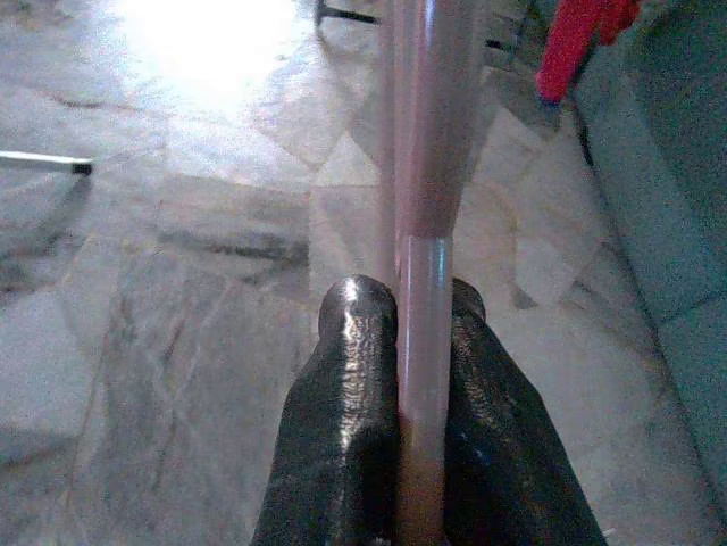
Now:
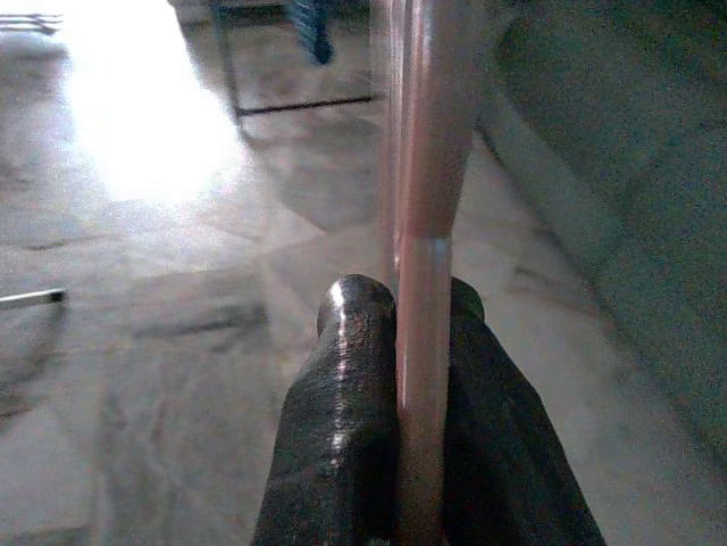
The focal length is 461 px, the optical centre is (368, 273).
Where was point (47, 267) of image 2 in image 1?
[76, 130]
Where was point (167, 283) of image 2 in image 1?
[206, 189]
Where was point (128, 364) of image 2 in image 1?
[149, 270]
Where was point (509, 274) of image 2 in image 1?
[566, 285]
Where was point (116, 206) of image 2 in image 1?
[164, 79]
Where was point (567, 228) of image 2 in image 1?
[649, 257]
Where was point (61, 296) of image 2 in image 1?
[87, 169]
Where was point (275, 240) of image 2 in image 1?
[332, 173]
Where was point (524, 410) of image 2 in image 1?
on the gripper
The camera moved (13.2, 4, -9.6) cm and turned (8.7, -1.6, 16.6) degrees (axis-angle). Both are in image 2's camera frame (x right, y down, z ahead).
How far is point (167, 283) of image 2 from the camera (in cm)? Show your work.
Same point in image 1: (206, 189)
Lens distortion: small
Corrected for the turn = (206, 189) rotated by (-8.7, 1.6, -16.6) degrees = (215, 306)
Parallax in x = 215 - 167 = 48 px
Pixels from centre = 215 - 368 = -153 px
Depth = (focal length · move right - pixels from centre · move ahead) / parallax = (461 · 13.2 - (-153) · (-9.6)) / 48 = (6085.2 - 1468.8) / 48 = 4616.4 / 48 = 96.2 cm
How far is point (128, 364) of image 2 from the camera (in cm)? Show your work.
Same point in image 1: (149, 270)
Lens distortion: small
Corrected for the turn = (149, 270) rotated by (-8.7, 1.6, -16.6) degrees = (178, 401)
Parallax in x = 178 - 128 = 50 px
Pixels from centre = 178 - 368 = -190 px
Depth = (focal length · move right - pixels from centre · move ahead) / parallax = (461 · 13.2 - (-190) · (-9.6)) / 50 = (6085.2 - 1824) / 50 = 4261.2 / 50 = 85.2 cm
